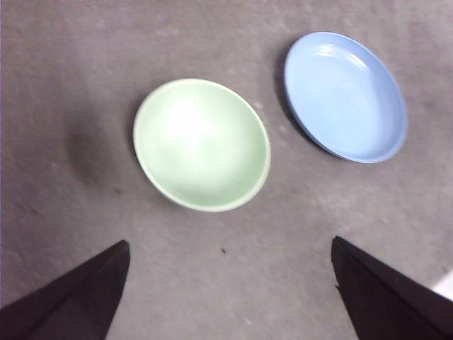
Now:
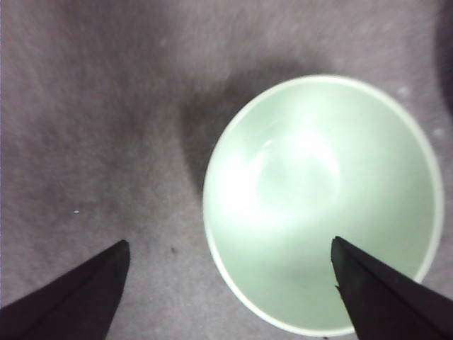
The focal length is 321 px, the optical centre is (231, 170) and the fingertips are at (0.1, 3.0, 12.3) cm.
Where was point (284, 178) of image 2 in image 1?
[185, 147]
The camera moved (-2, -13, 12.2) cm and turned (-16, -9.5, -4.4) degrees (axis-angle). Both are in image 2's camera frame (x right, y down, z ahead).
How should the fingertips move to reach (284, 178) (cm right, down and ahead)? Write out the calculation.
Match in image 1: (185, 147)
Lens distortion: small
Corrected for the turn = (185, 147) rotated by (16, 9.5, 4.4) degrees = (243, 51)
Shift in y = 51 − 178 = -127 px
Pixels from centre = 51 − 170 = -119 px
Depth = (focal length × move down − pixels from centre × move ahead) / shift = (321 × (-13) − (-119) × 12.2) / (-127) = (-4173 − (-1451.8)) / (-127) = -2721.2 / (-127) = 21.4 cm
Right of the camera = (x − centre x) × depth / focal length = (284 − 231) × 21.4 / 321 = 3.5 cm
Down from the camera = (y − centre y) × depth / focal length = (178 − 170) × 21.4 / 321 = 0.5 cm
From the fingertips = (right, down, depth) − fingertips = (3.5, 0.5, 21.4) − (0.1, 3.0, 12.3) = (3.4, -2.5, 9.1) cm
Is that point where the fingertips would close? no
